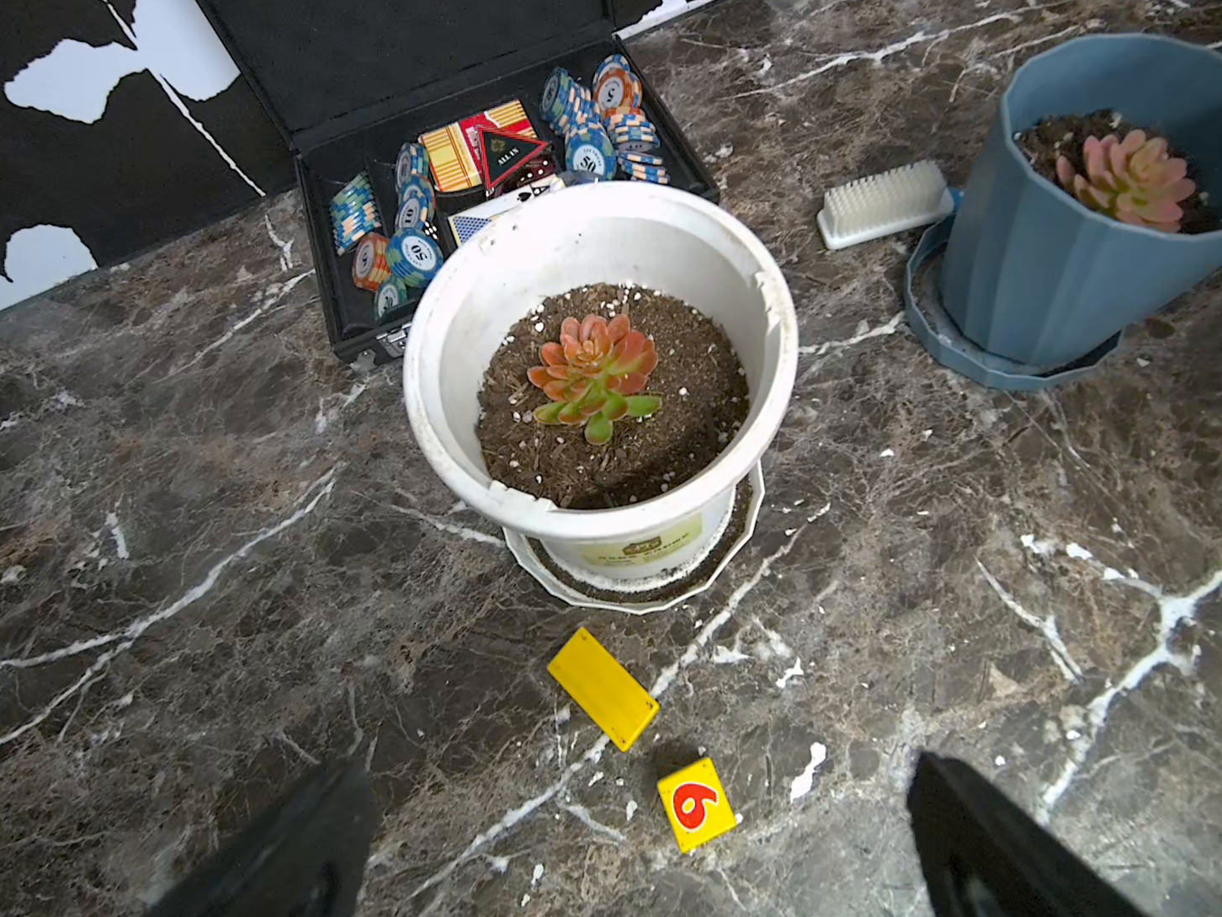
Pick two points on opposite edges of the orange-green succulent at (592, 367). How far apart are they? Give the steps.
Physical size ≈ 5.7 cm
Opposite edges: (588, 315), (598, 443)
Apparent size = √((598 - 588)² + (443 - 315)²) = 128 px
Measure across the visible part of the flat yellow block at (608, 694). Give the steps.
Physical size ≈ 5.9 cm
Opposite edges: (562, 647), (643, 730)
Apparent size = √((643 - 562)² + (730 - 647)²) = 116 px
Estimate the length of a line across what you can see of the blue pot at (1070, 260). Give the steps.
Physical size ≈ 14.5 cm
Opposite edges: (1029, 61), (1177, 297)
Apparent size = √((1177 - 1029)² + (297 - 61)²) = 279 px
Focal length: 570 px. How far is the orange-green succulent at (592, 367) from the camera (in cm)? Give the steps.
Distance = focal length × physical size / apparent size = 570 × 5.7 / 128 = 25.4 cm
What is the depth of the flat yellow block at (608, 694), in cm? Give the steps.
Distance = focal length × physical size / apparent size = 570 × 5.9 / 116 = 29.0 cm
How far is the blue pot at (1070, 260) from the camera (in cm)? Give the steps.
Distance = focal length × physical size / apparent size = 570 × 14.5 / 279 = 29.6 cm
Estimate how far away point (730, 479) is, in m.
0.206
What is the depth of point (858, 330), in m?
0.391
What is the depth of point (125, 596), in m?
0.364
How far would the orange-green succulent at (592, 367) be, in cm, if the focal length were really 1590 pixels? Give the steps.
Distance = focal length × physical size / apparent size = 1590 × 5.7 / 128 = 70.8 cm
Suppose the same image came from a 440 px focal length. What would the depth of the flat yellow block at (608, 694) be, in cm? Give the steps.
Distance = focal length × physical size / apparent size = 440 × 5.9 / 116 = 22.4 cm
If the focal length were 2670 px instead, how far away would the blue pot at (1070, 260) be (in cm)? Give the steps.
Distance = focal length × physical size / apparent size = 2670 × 14.5 / 279 = 138.8 cm
